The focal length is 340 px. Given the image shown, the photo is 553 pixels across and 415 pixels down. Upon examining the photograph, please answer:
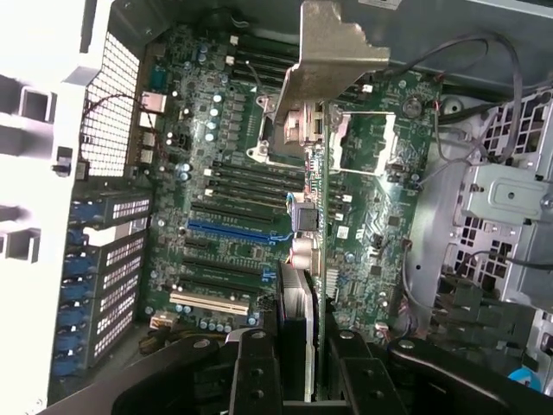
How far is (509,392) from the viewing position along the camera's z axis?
0.260ft

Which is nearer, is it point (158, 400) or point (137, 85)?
point (158, 400)

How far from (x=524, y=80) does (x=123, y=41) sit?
385 millimetres

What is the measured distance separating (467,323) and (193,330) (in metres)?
0.28

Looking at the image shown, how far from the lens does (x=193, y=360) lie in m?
0.09

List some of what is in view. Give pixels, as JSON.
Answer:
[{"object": "slim pale metal end bracket", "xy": [333, 52]}]

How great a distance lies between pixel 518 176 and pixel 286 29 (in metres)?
0.26

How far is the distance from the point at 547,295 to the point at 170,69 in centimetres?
42.5

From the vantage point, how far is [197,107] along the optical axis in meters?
0.36

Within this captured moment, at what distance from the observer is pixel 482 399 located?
0.08 m

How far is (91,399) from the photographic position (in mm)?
74

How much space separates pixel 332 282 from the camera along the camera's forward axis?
0.38 meters

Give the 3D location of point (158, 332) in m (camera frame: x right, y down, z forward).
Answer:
(-0.112, 0.116, 0.325)

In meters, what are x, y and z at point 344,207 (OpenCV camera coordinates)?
(0.073, -0.004, 0.361)

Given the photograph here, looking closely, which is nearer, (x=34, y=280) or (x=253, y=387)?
(x=253, y=387)

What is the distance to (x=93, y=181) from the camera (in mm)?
274

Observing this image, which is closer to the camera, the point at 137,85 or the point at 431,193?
the point at 137,85

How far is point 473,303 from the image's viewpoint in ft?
1.02
